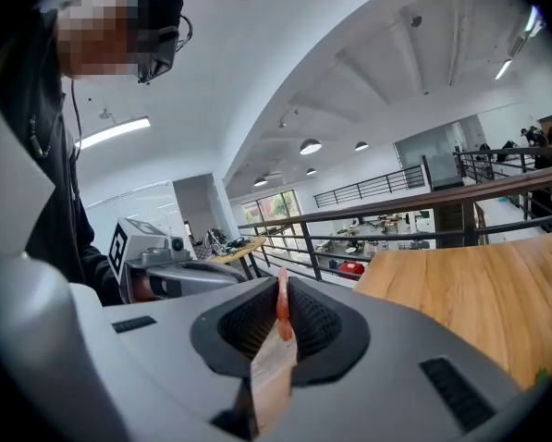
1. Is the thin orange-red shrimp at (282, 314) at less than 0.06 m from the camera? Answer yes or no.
No.
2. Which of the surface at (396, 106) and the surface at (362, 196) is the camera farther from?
The surface at (362, 196).
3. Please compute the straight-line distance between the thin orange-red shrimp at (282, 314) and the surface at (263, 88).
1.68 m.
